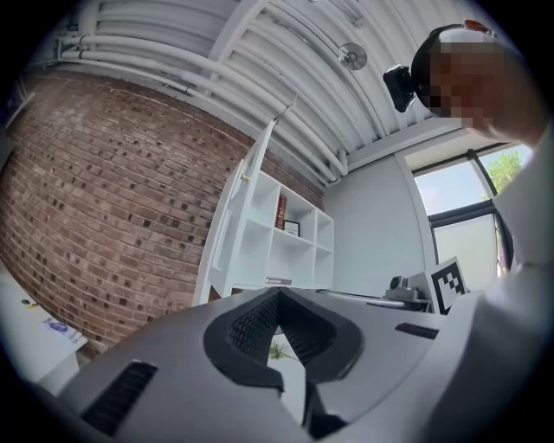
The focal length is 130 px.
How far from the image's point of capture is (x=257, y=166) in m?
0.379

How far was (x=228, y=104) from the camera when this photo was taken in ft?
2.928

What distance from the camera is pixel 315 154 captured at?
1445 millimetres

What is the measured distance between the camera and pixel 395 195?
104.3 cm

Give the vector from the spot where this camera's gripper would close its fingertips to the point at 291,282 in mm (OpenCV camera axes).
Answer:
(87, 357, 721)

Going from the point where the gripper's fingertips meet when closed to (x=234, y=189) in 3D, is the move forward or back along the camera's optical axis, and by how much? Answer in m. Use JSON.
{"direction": "forward", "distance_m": 0.516}

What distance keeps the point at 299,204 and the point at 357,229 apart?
0.762 meters

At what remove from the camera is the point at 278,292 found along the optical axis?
0.324 feet

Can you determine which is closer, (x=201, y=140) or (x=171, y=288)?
(x=171, y=288)

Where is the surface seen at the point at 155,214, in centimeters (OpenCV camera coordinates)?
(-72.8, -4.5, 61.4)

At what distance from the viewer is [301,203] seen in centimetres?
103.2

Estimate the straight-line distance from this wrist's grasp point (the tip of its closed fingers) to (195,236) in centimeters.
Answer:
82.7

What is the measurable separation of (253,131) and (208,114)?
475 mm

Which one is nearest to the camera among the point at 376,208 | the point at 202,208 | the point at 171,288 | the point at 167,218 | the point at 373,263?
the point at 171,288

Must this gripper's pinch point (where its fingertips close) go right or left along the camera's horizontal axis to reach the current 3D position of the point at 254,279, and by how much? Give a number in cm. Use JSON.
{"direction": "left", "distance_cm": 13.3}

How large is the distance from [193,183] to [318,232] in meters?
1.155

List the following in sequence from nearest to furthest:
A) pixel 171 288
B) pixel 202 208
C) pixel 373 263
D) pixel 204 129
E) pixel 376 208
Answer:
pixel 171 288
pixel 202 208
pixel 204 129
pixel 373 263
pixel 376 208

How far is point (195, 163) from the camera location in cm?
82.3

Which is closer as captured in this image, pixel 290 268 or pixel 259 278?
pixel 259 278

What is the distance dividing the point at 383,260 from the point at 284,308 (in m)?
1.347

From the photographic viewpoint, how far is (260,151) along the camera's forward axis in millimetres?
402

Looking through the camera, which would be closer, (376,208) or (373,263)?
(373,263)

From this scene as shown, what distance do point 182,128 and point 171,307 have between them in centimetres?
128.4

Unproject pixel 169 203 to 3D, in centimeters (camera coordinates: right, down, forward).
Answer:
(-67.4, -11.2, 67.7)

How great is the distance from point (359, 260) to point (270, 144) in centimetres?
151.7

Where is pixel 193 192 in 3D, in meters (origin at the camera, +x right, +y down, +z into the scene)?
(-0.567, -0.198, 0.787)

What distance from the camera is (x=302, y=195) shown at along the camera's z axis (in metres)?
1.506
